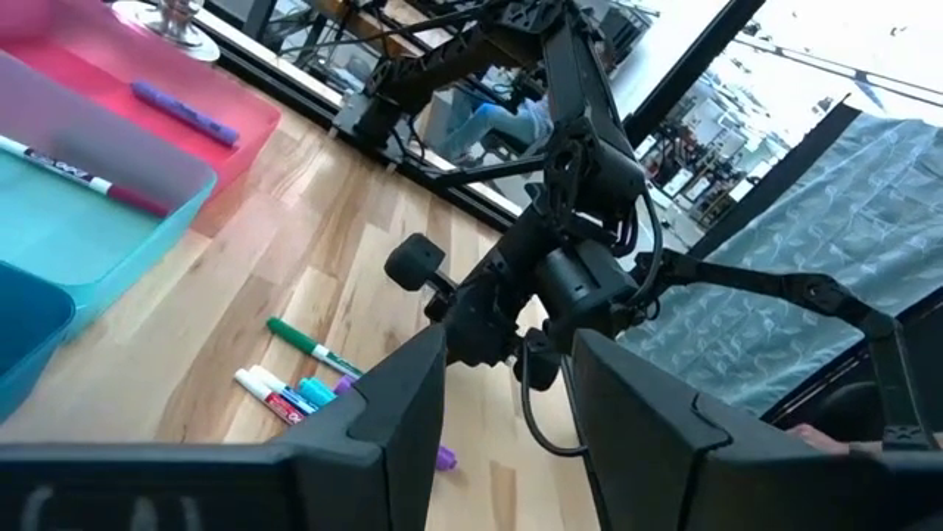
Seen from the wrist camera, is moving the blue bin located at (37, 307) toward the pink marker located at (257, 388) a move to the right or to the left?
right
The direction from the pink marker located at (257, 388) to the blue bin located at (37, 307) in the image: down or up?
up
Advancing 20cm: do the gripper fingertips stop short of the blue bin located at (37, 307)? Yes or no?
no
